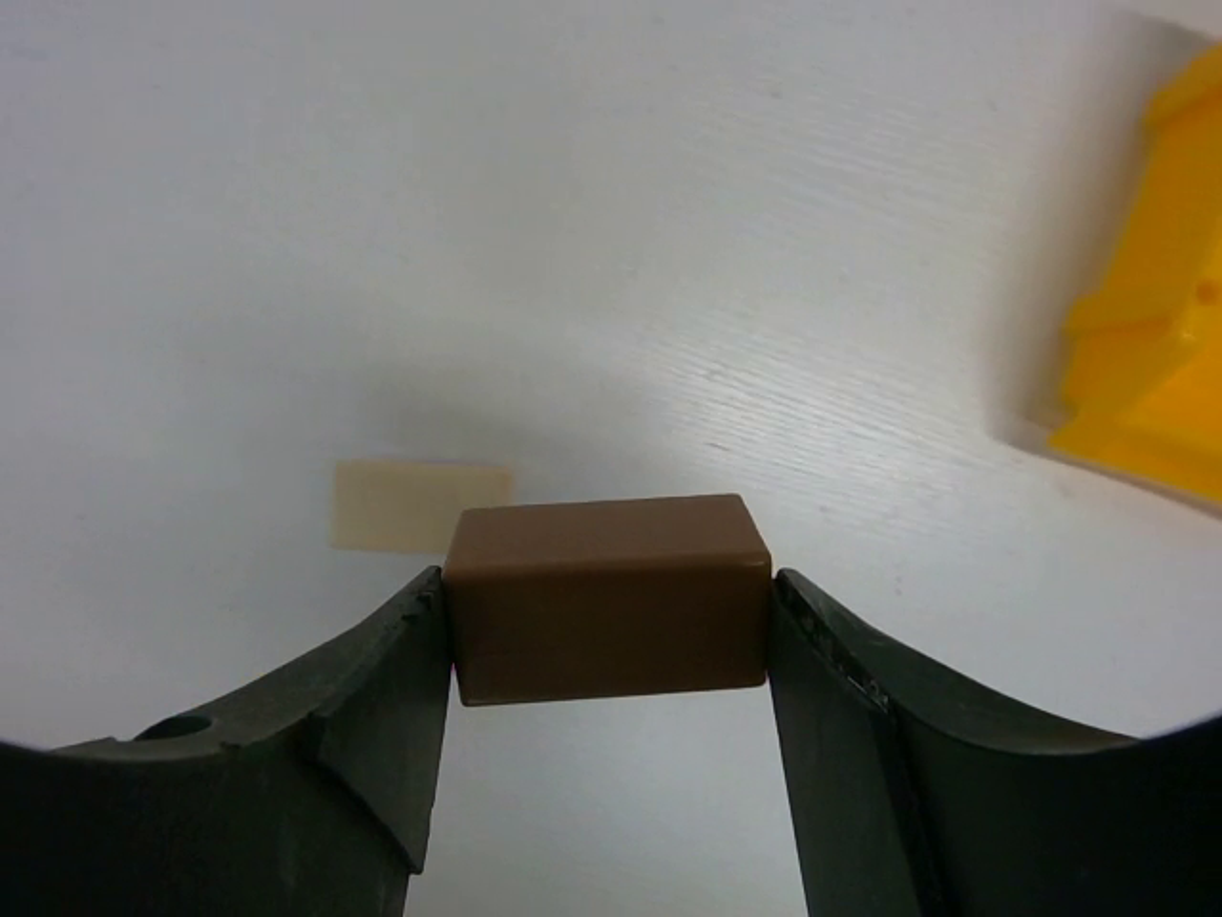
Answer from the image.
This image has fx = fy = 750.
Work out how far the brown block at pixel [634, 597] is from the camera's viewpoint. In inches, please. 5.1
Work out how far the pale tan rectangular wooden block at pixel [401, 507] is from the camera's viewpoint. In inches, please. 10.2
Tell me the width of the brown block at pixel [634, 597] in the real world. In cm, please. 3.7
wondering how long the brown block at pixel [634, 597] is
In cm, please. 5.6
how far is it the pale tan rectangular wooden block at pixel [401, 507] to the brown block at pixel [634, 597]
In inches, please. 6.0
